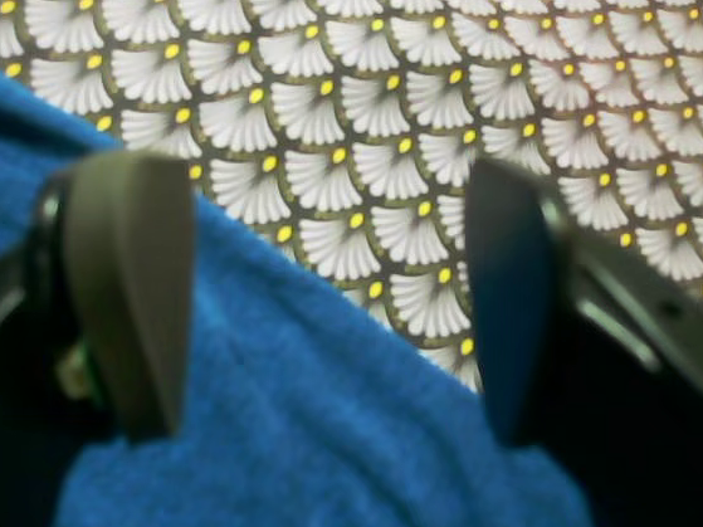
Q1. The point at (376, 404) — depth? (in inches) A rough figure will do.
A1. 9 in

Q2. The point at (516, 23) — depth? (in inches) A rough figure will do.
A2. 12 in

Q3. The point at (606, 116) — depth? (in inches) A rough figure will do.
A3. 12 in

